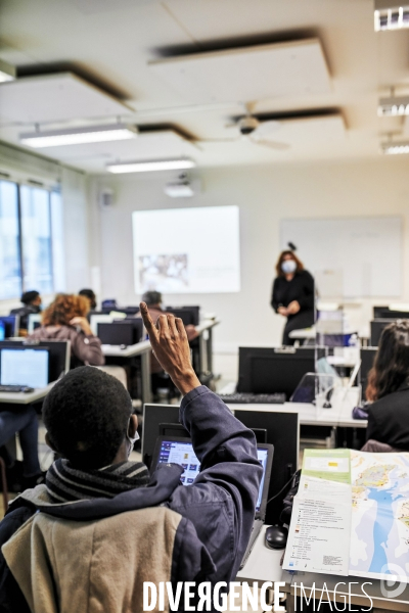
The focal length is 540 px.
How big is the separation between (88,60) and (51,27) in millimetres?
671

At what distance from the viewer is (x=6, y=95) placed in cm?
465

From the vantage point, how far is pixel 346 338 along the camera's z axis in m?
4.56

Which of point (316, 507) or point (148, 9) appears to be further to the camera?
point (148, 9)

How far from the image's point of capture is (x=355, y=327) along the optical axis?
20.5 feet

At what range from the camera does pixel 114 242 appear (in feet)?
32.4

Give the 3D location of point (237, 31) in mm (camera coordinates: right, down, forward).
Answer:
(237, -1969, 3885)

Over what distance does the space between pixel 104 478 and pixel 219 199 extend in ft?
28.5

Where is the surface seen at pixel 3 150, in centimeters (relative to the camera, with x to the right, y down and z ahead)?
(-263, -204, 711)

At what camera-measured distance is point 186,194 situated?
9117 millimetres

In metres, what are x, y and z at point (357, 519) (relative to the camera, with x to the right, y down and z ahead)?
(0.41, 0.58, 1.47)

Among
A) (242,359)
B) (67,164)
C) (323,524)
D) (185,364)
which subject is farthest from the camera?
(67,164)

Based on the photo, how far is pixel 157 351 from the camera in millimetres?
1146

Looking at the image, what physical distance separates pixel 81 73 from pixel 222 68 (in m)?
1.33

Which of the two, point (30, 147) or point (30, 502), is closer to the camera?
point (30, 502)

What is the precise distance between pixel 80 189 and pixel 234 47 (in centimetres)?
566

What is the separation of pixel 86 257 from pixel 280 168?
3689mm

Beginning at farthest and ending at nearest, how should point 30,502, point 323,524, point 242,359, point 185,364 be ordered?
point 242,359
point 323,524
point 185,364
point 30,502

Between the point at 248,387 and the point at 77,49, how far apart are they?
2.87 metres

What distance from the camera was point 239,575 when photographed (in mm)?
1466

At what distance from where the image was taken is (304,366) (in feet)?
10.3

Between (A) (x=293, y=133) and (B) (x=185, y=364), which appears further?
(A) (x=293, y=133)

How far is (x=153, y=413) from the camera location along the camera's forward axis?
6.82ft
